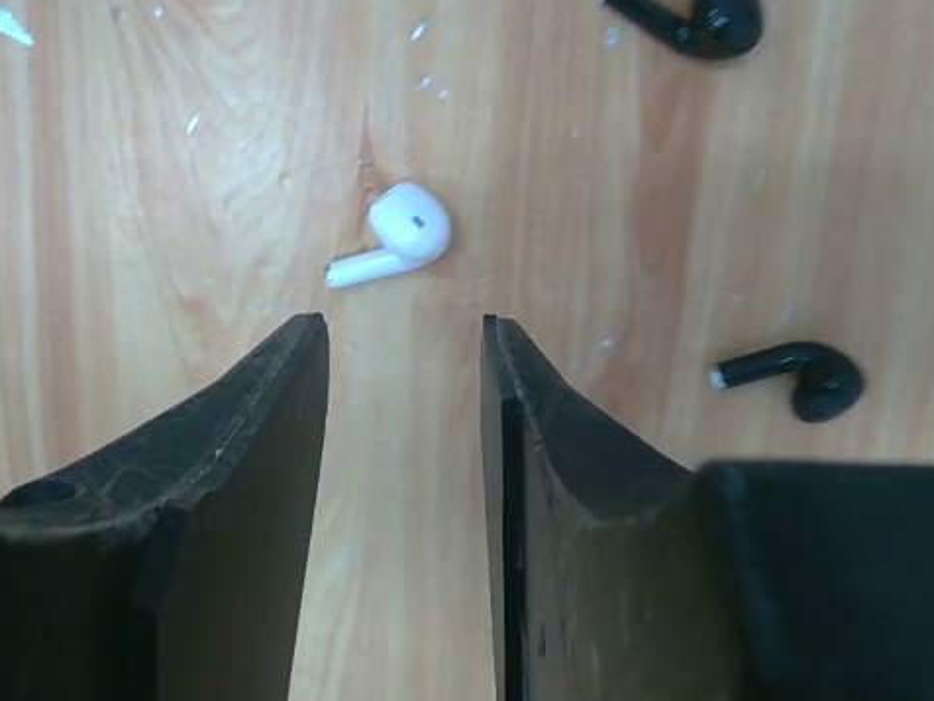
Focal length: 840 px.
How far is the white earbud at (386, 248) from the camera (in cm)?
19.6
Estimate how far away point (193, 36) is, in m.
0.18
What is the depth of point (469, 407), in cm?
20.3
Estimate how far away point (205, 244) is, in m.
0.20
